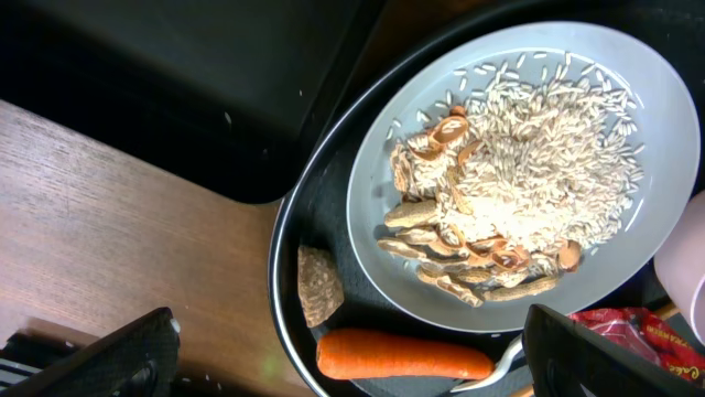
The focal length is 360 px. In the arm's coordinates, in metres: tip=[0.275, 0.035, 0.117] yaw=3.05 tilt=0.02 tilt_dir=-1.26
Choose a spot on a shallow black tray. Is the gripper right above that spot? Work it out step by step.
Shallow black tray: at (166, 89)
Where the gripper would land: (355, 178)
Gap right in the image: about -0.101 m
Gap up in the image: about 0.043 m
Image right, in the arm's axes = (cos(yaw), sin(yaw)) = (cos(3.05), sin(3.05)) = (-0.996, 0.091)
Image up, in the arm's axes = (-sin(yaw), cos(yaw)) = (-0.091, -0.996)
Move = gap right * image right + gap up * image up = -0.101 * (-0.996, 0.091) + 0.043 * (-0.091, -0.996) = (0.097, -0.052) m
Target = tip + move = (0.275, 0.035) + (0.097, -0.052) = (0.372, -0.017) m
Distance to move = sqrt(0.097^2 + (-0.052)^2) = 0.110 m
Lined up (within 0.02 m)? 0.110 >= 0.02, so no
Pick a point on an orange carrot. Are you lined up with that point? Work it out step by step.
Orange carrot: at (403, 355)
Where the gripper would land: (355, 178)
Gap right in the image: about 0.035 m
Gap up in the image: about -0.132 m
Image right, in the arm's axes = (cos(yaw), sin(yaw)) = (cos(3.05), sin(3.05)) = (-0.996, 0.091)
Image up, in the arm's axes = (-sin(yaw), cos(yaw)) = (-0.091, -0.996)
Move = gap right * image right + gap up * image up = 0.035 * (-0.996, 0.091) + (-0.132) * (-0.091, -0.996) = (-0.023, 0.135) m
Target = tip + move = (0.275, 0.035) + (-0.023, 0.135) = (0.252, 0.170) m
Distance to move = sqrt((-0.023)^2 + 0.135^2) = 0.137 m
Lined up (within 0.02 m)? 0.137 >= 0.02, so no
